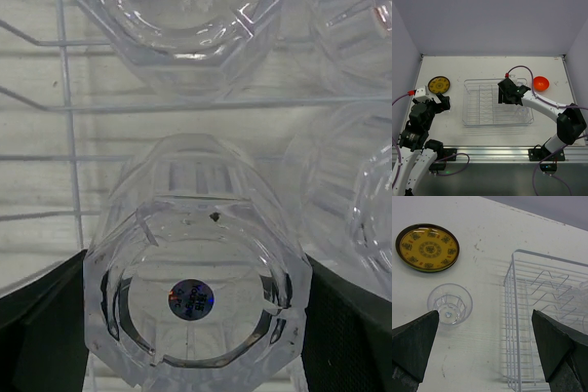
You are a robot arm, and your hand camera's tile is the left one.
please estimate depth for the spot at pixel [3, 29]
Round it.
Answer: Roughly 23 centimeters.
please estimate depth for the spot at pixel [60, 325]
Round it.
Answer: Roughly 11 centimeters.
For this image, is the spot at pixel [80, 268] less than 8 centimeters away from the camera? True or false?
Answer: False.
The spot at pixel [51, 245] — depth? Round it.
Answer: Roughly 26 centimeters.
